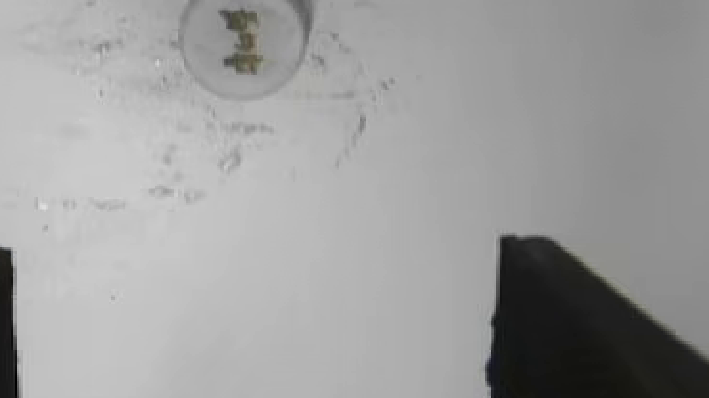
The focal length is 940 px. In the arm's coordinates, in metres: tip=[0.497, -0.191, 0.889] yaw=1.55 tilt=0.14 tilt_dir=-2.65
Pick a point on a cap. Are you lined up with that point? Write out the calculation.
Cap: at (246, 29)
Where the gripper would land: (278, 102)
Gap right in the image ~ -0.006 m
Gap up in the image ~ 0.017 m
Image right, in the arm's axes = (cos(yaw), sin(yaw)) = (cos(1.55), sin(1.55)) = (0.021, 1.000)
Image up, in the arm's axes = (-sin(yaw), cos(yaw)) = (-1.000, 0.021)
Move = gap right * image right + gap up * image up = -0.006 * (0.021, 1.000) + 0.017 * (-1.000, 0.021) = (-0.017, -0.006) m
Target = tip + move = (0.497, -0.191) + (-0.017, -0.006) = (0.480, -0.197) m
Distance to move = sqrt((-0.017)**2 + (-0.006)**2) = 0.018 m
Lined up (within 0.02 m)? 0.018 < 0.02, so yes
